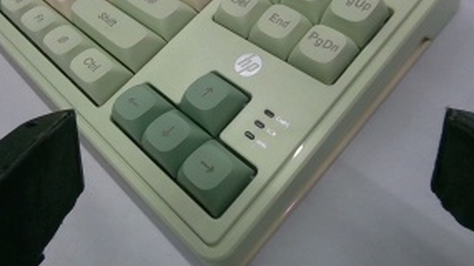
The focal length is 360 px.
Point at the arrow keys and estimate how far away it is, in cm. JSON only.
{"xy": [182, 128], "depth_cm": 11.8}
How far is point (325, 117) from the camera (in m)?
0.116
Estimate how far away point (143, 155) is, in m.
0.123
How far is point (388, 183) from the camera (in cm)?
12.4
